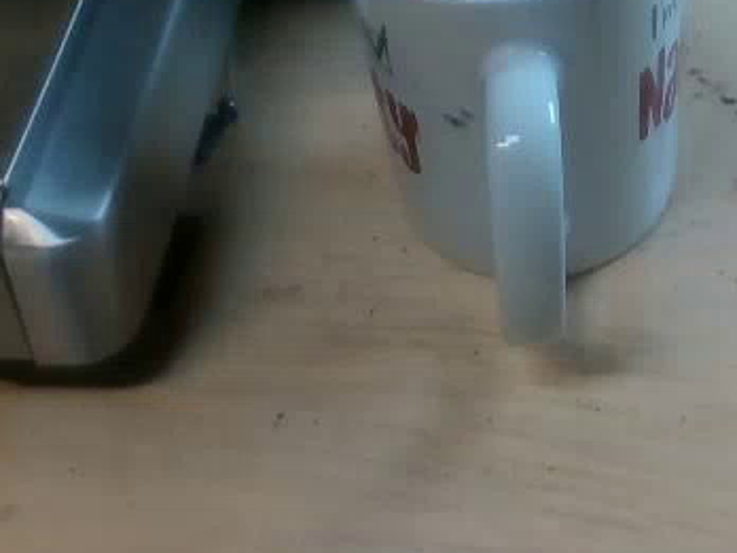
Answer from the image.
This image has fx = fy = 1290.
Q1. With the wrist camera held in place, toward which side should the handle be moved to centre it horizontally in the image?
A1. left

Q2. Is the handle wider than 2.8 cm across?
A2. No.

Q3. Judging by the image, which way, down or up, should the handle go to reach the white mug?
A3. up

